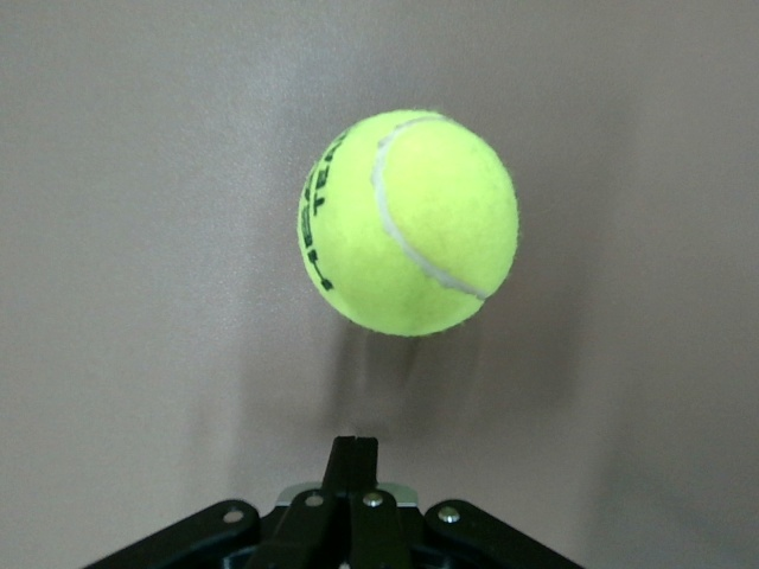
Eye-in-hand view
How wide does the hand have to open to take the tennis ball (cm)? About 6.2 centimeters
